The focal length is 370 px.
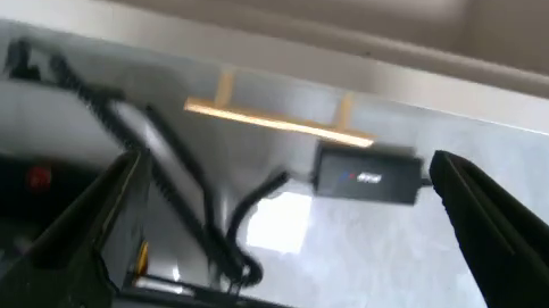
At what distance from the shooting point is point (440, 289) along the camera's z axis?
2.801 feet

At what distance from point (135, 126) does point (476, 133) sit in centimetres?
67.7

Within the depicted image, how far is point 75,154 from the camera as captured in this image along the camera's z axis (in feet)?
1.604

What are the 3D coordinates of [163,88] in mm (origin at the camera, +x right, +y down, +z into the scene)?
(-213, -125, 708)

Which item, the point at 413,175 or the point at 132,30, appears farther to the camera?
the point at 413,175

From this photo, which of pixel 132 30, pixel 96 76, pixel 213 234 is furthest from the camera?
pixel 96 76

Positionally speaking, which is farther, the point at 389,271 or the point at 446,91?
the point at 389,271

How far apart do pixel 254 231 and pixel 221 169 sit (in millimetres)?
156

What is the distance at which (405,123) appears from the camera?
2.531ft

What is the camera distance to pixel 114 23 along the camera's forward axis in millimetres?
237

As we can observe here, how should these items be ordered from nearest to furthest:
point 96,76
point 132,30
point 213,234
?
point 132,30, point 213,234, point 96,76

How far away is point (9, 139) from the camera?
0.480 meters

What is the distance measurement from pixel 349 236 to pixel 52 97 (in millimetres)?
621

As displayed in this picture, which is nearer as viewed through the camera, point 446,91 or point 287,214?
point 446,91

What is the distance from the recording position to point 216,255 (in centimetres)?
54.1

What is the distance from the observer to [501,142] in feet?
2.593

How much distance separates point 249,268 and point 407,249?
0.410 metres

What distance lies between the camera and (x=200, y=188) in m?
0.523

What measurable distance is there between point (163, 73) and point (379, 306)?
0.703 m

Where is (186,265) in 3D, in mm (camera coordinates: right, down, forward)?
(-129, 165, 537)

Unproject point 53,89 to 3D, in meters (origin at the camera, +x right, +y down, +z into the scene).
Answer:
(-0.281, -0.082, 0.467)

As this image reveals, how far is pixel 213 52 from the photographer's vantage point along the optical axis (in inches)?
10.58

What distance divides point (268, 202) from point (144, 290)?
0.494m
